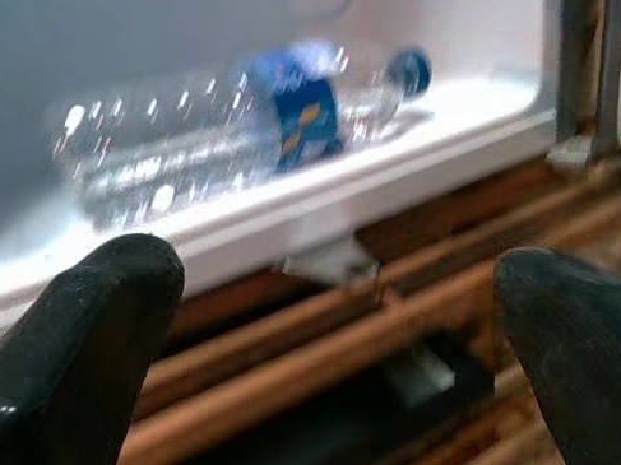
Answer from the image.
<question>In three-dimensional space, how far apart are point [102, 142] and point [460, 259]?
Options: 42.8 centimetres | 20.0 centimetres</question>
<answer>20.0 centimetres</answer>
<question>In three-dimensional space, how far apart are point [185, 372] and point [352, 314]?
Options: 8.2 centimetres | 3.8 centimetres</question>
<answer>8.2 centimetres</answer>
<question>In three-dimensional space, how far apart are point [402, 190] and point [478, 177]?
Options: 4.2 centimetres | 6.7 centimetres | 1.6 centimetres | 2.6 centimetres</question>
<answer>6.7 centimetres</answer>
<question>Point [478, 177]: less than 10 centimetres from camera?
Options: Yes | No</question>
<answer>No</answer>
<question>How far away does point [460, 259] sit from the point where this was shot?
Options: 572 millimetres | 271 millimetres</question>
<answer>271 millimetres</answer>
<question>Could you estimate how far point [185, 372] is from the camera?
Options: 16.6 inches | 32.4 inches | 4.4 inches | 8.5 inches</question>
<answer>8.5 inches</answer>
